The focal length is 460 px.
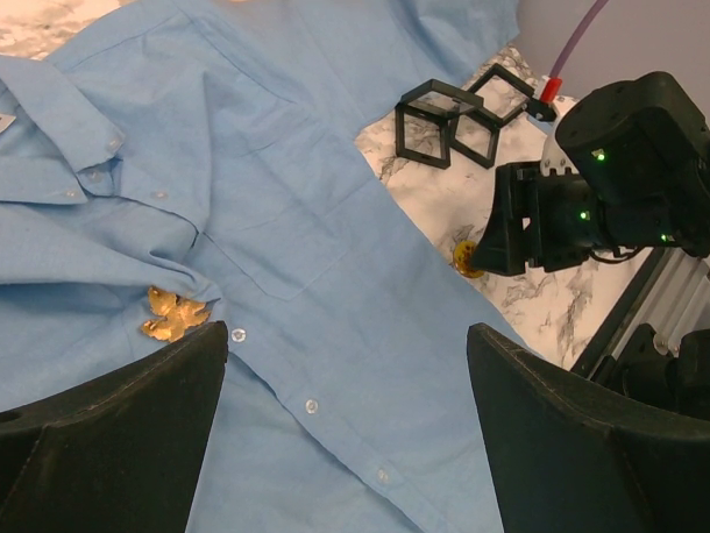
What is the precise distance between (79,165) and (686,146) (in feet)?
1.362

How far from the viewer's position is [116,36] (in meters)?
0.412

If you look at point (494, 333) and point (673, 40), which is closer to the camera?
point (494, 333)

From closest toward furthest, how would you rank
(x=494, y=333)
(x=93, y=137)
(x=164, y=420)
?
(x=164, y=420), (x=494, y=333), (x=93, y=137)

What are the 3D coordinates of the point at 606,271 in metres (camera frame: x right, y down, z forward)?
(0.347, 0.007, 0.615)

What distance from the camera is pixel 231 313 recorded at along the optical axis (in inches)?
14.98

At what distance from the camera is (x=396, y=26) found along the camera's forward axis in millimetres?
573

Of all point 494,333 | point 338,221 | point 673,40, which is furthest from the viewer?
point 673,40

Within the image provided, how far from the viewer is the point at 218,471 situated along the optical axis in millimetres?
338

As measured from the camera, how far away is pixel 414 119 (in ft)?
1.798

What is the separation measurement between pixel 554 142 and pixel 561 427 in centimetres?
36.5

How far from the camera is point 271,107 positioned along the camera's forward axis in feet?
1.506

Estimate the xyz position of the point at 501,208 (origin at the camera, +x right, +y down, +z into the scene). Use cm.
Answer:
(13.4, -5.3, 41.5)

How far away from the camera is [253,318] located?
0.388 m

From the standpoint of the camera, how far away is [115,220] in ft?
1.091

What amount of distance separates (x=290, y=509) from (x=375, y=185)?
0.315 metres

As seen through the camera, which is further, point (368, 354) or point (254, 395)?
point (368, 354)

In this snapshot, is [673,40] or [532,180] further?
[673,40]

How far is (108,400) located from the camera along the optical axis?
84mm

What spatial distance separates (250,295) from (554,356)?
35.9cm

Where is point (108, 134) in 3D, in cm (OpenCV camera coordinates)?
(-19.5, -10.5, 36.4)

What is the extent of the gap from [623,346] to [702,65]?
0.378 m

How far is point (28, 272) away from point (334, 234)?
24.8 centimetres
